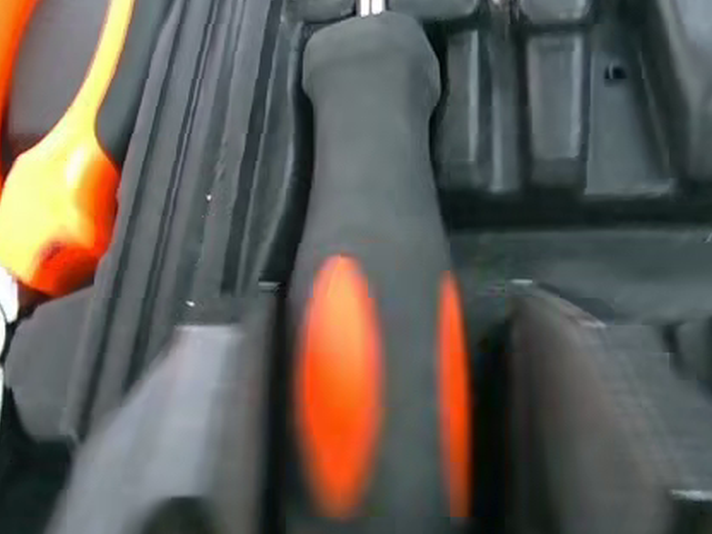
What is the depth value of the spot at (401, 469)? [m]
The spot at (401, 469) sits about 0.072 m away.
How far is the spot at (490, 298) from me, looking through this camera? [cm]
Close to 10.0 cm.
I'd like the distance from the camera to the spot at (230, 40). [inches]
About 4.8 in.
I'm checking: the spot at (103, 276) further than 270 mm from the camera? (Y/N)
N
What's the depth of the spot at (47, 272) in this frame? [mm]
It's roughly 115 mm from the lens.
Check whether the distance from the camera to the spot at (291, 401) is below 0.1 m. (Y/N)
Y
